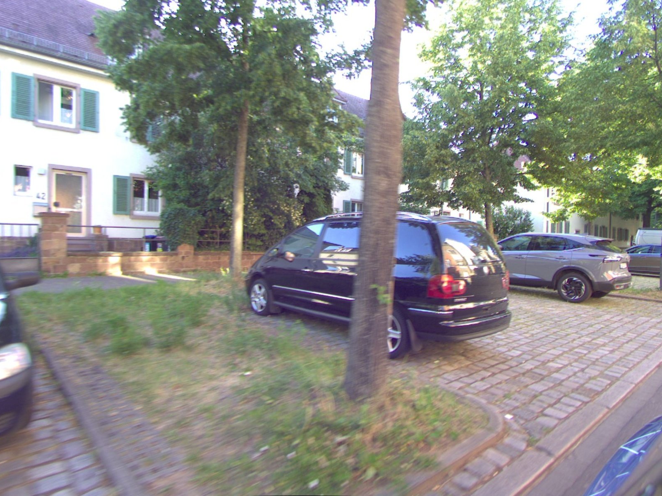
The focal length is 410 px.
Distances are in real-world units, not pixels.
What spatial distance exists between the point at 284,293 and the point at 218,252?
6.75 meters

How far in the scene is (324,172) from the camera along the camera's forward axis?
45.9 ft

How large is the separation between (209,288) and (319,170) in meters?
6.80

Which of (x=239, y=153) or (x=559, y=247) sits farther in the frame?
(x=559, y=247)

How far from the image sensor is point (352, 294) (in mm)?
5404

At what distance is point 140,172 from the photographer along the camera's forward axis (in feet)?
48.1

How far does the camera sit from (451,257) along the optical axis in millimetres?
4716

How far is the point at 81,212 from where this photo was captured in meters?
13.5

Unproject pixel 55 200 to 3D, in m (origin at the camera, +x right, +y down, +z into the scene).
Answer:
(-9.12, -1.52, 12.97)

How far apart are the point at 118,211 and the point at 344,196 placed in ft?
37.9

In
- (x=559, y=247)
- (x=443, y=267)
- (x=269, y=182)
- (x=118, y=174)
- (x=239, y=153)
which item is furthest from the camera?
(x=118, y=174)

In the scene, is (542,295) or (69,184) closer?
(542,295)

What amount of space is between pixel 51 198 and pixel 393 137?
13845 millimetres

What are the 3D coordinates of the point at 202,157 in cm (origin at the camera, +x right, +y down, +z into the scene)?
(-411, -279, 1287)

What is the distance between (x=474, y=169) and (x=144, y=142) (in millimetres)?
12363

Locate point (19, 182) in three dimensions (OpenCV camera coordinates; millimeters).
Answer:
(-9885, -2013, 12363)

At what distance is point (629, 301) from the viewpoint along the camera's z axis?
1026 cm

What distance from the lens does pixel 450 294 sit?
458cm

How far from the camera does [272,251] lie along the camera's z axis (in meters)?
6.53

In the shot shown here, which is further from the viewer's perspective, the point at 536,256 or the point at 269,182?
the point at 269,182

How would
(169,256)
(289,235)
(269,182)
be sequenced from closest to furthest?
(289,235), (169,256), (269,182)

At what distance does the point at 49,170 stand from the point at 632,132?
17.2 m

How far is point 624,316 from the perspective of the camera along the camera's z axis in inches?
328
